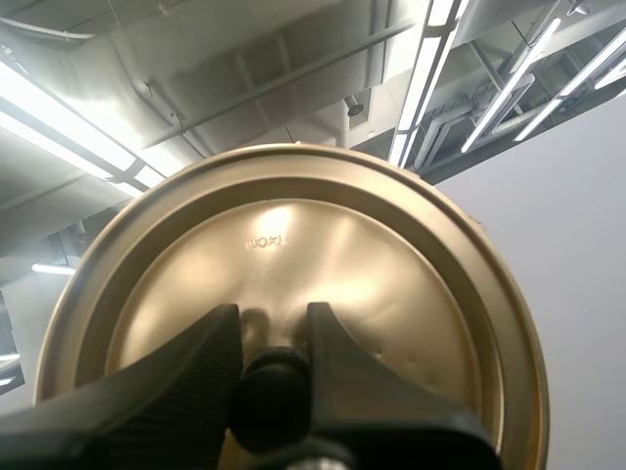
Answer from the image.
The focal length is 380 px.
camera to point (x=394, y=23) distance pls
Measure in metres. 1.961
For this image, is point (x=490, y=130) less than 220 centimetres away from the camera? no
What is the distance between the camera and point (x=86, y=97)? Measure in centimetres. 169.3
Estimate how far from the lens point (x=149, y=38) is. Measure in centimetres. 155.3
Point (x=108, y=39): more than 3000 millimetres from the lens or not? no
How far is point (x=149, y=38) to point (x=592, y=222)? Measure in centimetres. 170.4
